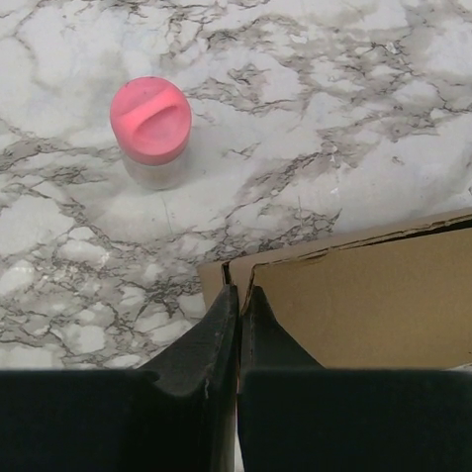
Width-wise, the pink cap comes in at four centimetres.
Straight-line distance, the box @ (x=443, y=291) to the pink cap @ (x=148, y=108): sixteen centimetres.
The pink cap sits twenty-one centimetres from the camera.
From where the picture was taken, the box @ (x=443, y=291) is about nineteen centimetres away.
